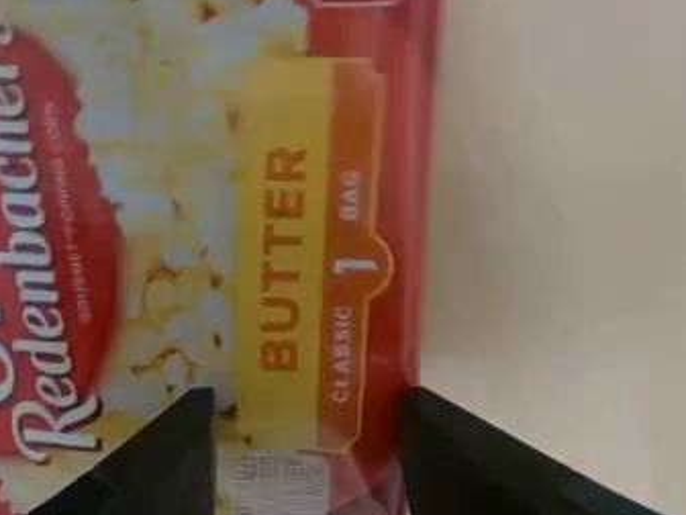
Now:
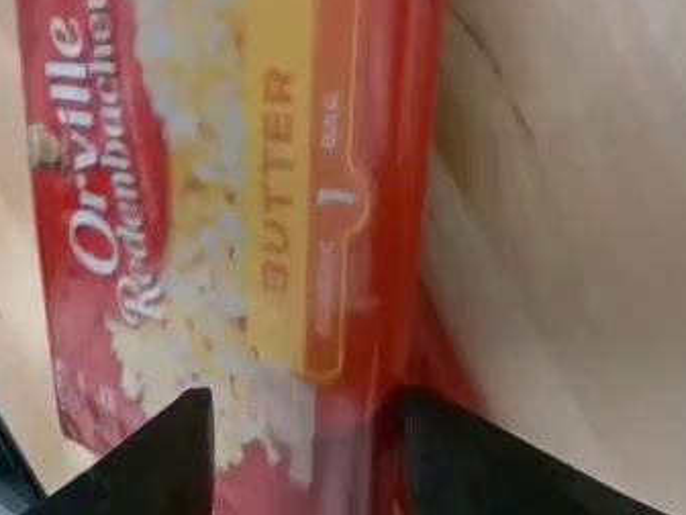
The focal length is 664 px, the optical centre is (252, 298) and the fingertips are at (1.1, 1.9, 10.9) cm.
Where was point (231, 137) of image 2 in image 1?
[219, 217]
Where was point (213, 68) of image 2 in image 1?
[197, 147]
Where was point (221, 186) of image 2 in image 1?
[203, 270]
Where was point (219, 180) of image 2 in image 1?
[200, 264]
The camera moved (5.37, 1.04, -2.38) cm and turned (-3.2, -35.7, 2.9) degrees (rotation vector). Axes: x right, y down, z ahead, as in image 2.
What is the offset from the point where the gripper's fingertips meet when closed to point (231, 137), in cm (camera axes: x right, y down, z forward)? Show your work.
Match in image 1: (219, 217)
Lens distortion: small
With the camera's turn undone = (219, 217) rotated by (3.2, 35.7, -2.9) degrees = (676, 149)
Parallax in x = 676 - 231 = 445 px
Pixels from centre = 676 - 252 = 424 px
Depth = (focal length * move right - pixels from centre * move ahead) / parallax = (664 * 5.37 - 424 * (-2.38)) / 445 = (3565.68 - (-1009.12)) / 445 = 4574.8 / 445 = 10.3 cm
Right of the camera = (x - centre x) * depth / focal length = (231 - 252) * 10.3 / 664 = -0.3 cm
Down from the camera = (y - centre y) * depth / focal length = (137 - 298) * 10.3 / 664 = -2.5 cm
From the fingertips = (right, down, depth) - fingertips = (-0.3, -2.5, 10.3) - (1.1, 1.9, 10.9) = (-1.4, -4.4, -0.6) cm
Would the fingertips close on that exact spot? no
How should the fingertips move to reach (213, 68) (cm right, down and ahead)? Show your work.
Match in image 1: (197, 147)
Lens distortion: small
With the camera's turn undone = (197, 147) rotated by (3.2, 35.7, -2.9) degrees = (642, 70)
Parallax in x = 642 - 213 = 429 px
Pixels from centre = 642 - 252 = 390 px
Depth = (focal length * move right - pixels from centre * move ahead) / parallax = (664 * 5.37 - 390 * (-2.38)) / 429 = (3565.68 - (-928.2)) / 429 = 4493.88 / 429 = 10.5 cm
Right of the camera = (x - centre x) * depth / focal length = (213 - 252) * 10.5 / 664 = -0.6 cm
Down from the camera = (y - centre y) * depth / focal length = (68 - 298) * 10.5 / 664 = -3.6 cm
From the fingertips = (right, down, depth) - fingertips = (-0.6, -3.6, 10.5) - (1.1, 1.9, 10.9) = (-1.7, -5.5, -0.4) cm
Would the fingertips close on that exact spot? no
